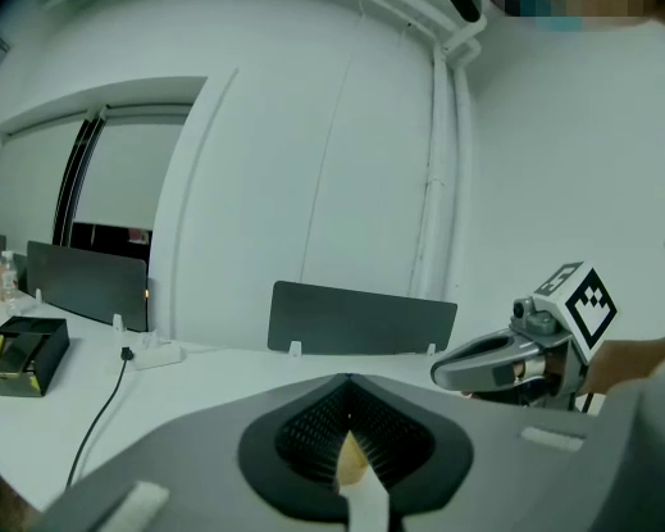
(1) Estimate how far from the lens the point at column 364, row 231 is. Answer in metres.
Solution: 0.798 m
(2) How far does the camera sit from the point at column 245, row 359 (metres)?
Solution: 0.539 m
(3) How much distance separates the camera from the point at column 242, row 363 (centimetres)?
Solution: 51.6 cm
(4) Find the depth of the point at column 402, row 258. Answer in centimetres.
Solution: 85.5 cm
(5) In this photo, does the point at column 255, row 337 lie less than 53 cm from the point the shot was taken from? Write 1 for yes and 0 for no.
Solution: 0
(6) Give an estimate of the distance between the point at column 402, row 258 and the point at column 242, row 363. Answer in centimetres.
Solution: 76.0 cm
